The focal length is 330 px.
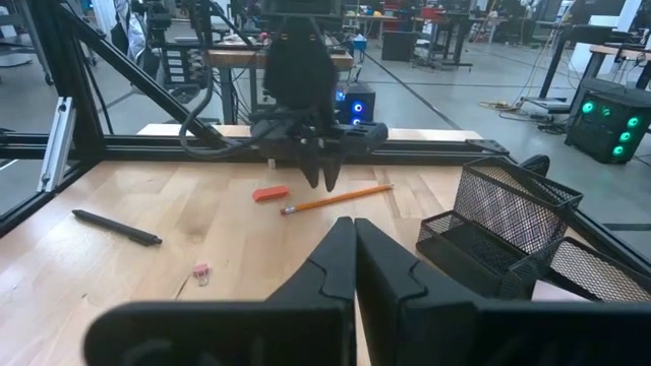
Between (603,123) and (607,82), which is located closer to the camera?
(603,123)

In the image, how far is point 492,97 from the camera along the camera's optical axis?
4.217m

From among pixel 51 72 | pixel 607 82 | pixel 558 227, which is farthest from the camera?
pixel 607 82

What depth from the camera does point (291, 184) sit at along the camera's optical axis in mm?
518

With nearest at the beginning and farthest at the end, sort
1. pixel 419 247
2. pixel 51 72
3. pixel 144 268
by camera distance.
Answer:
1. pixel 144 268
2. pixel 419 247
3. pixel 51 72

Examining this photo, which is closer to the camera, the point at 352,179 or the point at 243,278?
the point at 243,278

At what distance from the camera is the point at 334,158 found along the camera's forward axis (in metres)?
0.398

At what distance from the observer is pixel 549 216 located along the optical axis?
31.8 cm

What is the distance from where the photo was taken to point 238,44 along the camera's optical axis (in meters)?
1.886

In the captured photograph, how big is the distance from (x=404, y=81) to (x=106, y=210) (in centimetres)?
466.0

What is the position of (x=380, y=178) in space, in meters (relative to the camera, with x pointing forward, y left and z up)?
(0.545, -0.092, 0.007)

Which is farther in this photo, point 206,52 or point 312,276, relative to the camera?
point 206,52

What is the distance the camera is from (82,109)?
52.5 cm

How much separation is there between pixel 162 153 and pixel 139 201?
13.8 cm

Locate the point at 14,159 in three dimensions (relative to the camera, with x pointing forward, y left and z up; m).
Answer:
(0.561, 0.528, 0.040)

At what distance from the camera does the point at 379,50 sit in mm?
5401

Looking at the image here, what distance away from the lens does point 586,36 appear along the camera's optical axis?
10.708ft

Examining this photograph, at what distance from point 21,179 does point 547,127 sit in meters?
4.154

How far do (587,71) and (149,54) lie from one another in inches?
158.15

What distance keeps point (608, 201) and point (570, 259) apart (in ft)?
8.176

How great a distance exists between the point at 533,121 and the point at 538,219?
401.6cm

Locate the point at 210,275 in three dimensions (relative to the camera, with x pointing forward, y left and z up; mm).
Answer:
(344, 119, -96)

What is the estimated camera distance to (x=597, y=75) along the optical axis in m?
3.451
